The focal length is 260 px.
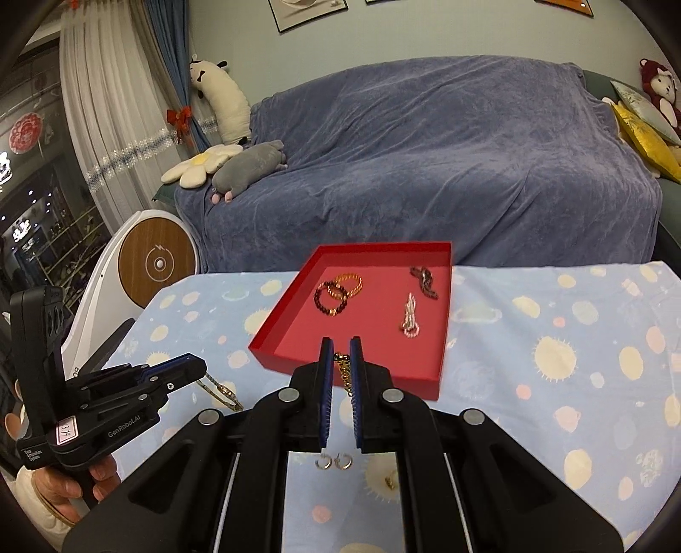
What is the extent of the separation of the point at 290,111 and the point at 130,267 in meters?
1.229

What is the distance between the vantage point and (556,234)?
625 mm

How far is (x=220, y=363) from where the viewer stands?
0.374 meters

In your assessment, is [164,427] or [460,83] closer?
[164,427]

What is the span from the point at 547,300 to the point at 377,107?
1.122 meters

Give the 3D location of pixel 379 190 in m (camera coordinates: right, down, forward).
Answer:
(0.130, -0.286, 0.833)

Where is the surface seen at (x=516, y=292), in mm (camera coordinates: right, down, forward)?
(263, 25, 328)

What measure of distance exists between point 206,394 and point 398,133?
1.166 metres

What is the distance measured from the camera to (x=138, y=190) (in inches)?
46.75

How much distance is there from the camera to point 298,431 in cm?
6.6

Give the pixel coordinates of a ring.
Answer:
(390, 481)

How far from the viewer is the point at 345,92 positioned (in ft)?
3.828

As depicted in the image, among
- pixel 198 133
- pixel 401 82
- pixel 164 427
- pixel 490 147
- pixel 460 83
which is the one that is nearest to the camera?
pixel 164 427

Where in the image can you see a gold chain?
(344, 372)

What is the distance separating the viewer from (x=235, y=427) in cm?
6.6

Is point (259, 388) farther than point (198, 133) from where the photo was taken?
No

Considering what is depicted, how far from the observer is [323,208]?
92.9cm

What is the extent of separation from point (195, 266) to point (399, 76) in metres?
1.447

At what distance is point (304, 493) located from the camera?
0.646 ft
